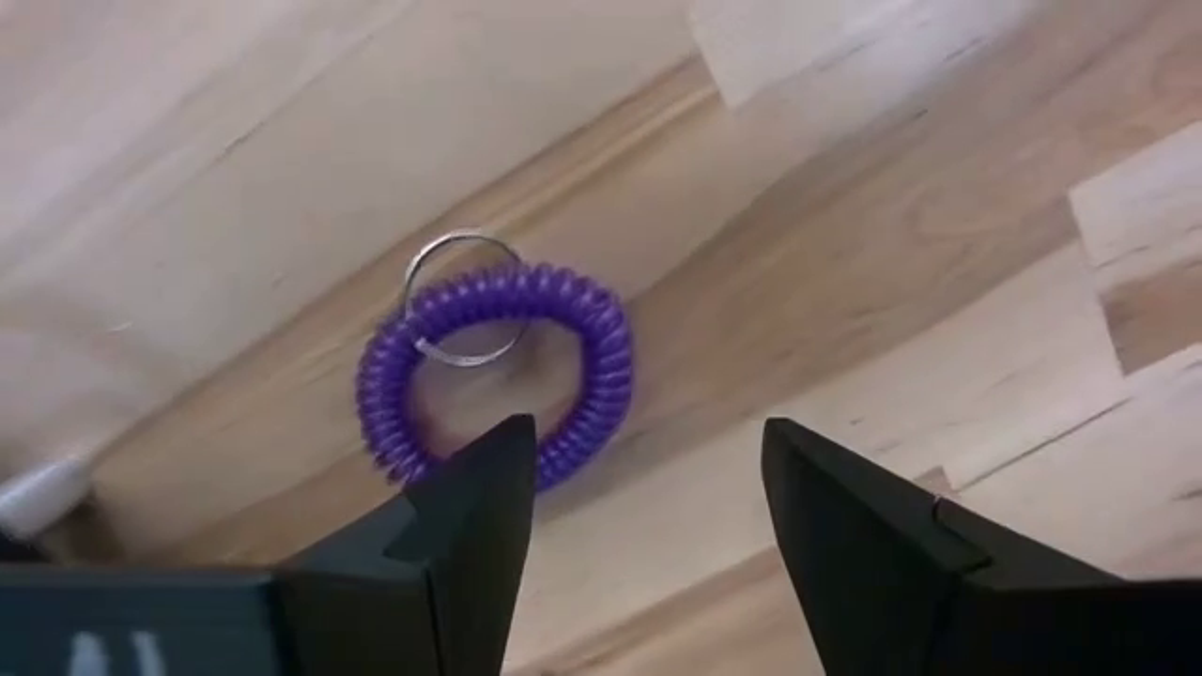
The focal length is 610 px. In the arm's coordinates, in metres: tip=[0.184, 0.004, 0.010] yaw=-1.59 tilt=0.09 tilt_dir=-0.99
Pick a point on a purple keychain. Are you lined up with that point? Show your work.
Purple keychain: at (498, 372)
Where the gripper would land: (647, 406)
Offset right in the picture: about -0.031 m
Offset up in the picture: about 0.008 m
Picture right, in the arm's axes = (cos(yaw), sin(yaw)) = (cos(-1.59), sin(-1.59)) = (-0.019, -1.000)
Picture up, in the arm's axes = (-sin(yaw), cos(yaw)) = (1.000, -0.019)
Move = offset right * picture right + offset up * picture up = -0.031 * (-0.019, -1.000) + 0.008 * (1.000, -0.019) = (0.009, 0.031) m
Target = tip + move = (0.184, 0.004) + (0.009, 0.031) = (0.193, 0.035) m
Distance to move = sqrt(0.009^2 + 0.031^2) = 0.032 m
Lined up (within 0.02 m)? 0.032 >= 0.02, so no
